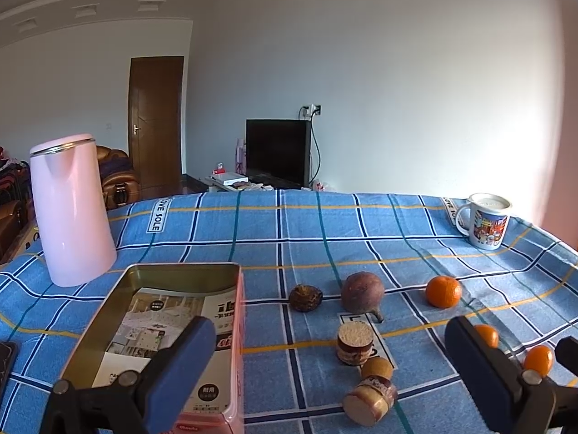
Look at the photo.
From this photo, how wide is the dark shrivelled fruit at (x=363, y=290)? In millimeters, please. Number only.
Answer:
45
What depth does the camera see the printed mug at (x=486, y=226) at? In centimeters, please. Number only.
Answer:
48.8
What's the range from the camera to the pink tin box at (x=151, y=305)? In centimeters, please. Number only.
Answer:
28.1
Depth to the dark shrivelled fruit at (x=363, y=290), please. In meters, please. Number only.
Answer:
0.292
